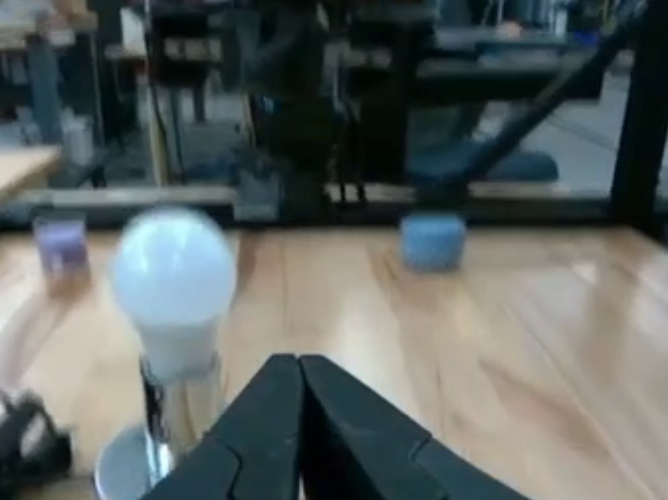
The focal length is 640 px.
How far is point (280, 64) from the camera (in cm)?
44.1
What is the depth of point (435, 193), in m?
0.752
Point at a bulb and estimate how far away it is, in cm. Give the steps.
Pixel: (175, 272)
Opposite edges: (145, 213), (211, 357)
Size in pixels = sqrt((211 - 145)**2 + (357 - 213)**2) = 158 px
True size ~ 7.4 cm
Distance = focal length * true size / size in pixels = 640 * 7.4 / 158 = 30.0 cm
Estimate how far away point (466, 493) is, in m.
0.061
